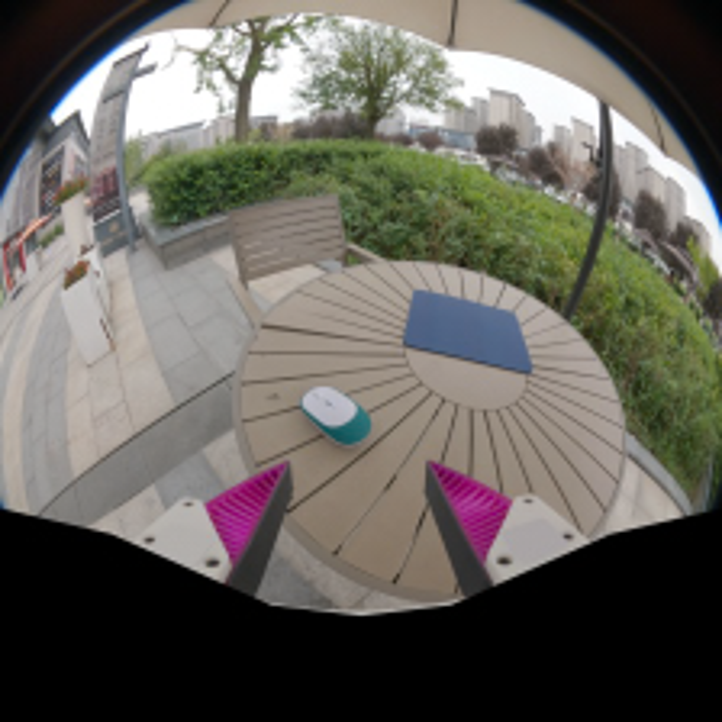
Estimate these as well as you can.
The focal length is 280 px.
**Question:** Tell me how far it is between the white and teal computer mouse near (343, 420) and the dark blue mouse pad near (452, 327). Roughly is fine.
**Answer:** 318 millimeters

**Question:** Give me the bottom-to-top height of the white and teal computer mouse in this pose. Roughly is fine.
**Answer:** 32 millimeters

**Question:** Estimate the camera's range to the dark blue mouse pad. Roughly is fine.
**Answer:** 535 millimeters

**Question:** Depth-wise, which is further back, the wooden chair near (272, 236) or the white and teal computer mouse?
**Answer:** the wooden chair

